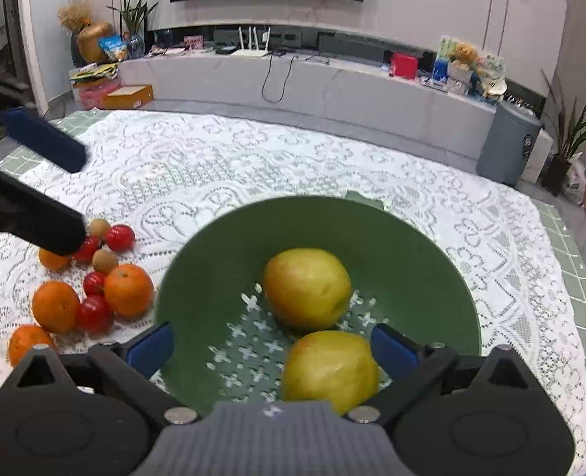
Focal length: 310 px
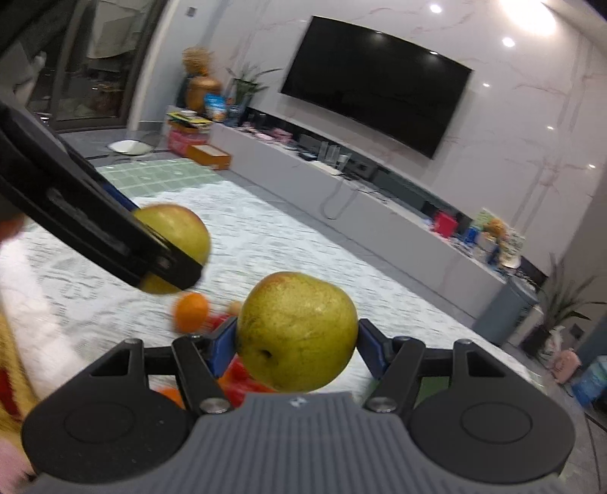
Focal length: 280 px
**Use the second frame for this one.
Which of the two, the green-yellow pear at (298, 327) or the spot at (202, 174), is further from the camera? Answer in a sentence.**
Of the green-yellow pear at (298, 327) and the spot at (202, 174), the camera is farther from the spot at (202, 174).

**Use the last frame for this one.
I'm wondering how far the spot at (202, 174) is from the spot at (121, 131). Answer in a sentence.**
The distance from the spot at (121, 131) to the spot at (202, 174) is 2230 millimetres.

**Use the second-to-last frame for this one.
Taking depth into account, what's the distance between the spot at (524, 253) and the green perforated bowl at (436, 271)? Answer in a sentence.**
The 3D distance between the spot at (524, 253) and the green perforated bowl at (436, 271) comes to 254 millimetres.

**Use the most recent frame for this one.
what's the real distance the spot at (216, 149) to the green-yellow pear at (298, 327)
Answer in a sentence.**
As the crow flies, the spot at (216, 149) to the green-yellow pear at (298, 327) is 2262 millimetres.

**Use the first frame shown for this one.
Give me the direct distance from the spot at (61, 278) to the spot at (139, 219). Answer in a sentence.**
In the real scene, the spot at (61, 278) and the spot at (139, 219) are separated by 116 millimetres, point to point.

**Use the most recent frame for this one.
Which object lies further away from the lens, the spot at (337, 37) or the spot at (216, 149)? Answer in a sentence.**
Of the spot at (337, 37) and the spot at (216, 149), the one farther from the camera is the spot at (216, 149).

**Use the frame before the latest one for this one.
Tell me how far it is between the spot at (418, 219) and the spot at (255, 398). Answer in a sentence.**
Measured in 3D, the distance from the spot at (418, 219) to the spot at (255, 398) is 283 millimetres.

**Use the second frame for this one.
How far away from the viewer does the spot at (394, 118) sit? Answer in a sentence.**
The spot at (394, 118) lies at roughly 1633 millimetres from the camera.

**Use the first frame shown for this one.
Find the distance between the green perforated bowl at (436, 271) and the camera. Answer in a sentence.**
The depth at the green perforated bowl at (436, 271) is 207 millimetres.

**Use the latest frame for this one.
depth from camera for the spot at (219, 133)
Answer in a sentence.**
As far as I can tell, the spot at (219, 133) is 2082 millimetres from the camera.

